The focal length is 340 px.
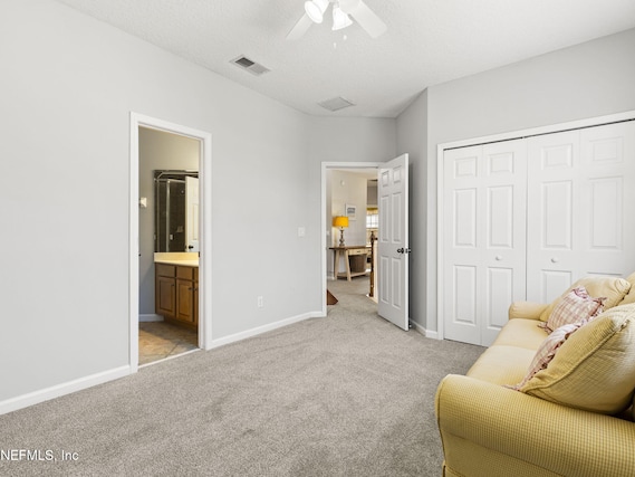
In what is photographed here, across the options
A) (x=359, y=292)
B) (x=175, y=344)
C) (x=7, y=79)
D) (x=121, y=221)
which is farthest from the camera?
(x=359, y=292)

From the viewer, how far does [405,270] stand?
13.0ft

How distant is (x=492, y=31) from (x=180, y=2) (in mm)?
2349

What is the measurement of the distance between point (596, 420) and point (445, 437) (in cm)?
45

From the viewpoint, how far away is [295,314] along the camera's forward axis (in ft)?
14.4

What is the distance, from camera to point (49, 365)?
228 cm

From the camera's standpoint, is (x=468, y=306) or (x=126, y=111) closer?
(x=126, y=111)

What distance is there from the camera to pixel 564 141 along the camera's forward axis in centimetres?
299

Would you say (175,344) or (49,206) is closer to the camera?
(49,206)

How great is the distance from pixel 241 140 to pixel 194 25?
122cm

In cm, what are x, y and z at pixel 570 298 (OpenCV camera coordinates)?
(161, 38, 221)

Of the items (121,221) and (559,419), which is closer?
(559,419)

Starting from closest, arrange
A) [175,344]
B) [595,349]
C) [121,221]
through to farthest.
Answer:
[595,349]
[121,221]
[175,344]

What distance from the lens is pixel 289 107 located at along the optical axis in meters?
4.30

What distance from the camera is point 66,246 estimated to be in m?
2.37

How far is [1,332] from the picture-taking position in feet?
6.82

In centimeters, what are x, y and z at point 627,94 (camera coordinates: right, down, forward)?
(242, -113, 272)

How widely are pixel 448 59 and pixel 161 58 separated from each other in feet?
8.37

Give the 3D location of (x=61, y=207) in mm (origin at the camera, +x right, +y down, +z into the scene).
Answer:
(-1764, -216, 2343)

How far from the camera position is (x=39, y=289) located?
2.24 m

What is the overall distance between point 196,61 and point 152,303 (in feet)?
9.58

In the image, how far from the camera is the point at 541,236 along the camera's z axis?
3.12 meters

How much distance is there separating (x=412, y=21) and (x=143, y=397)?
130 inches
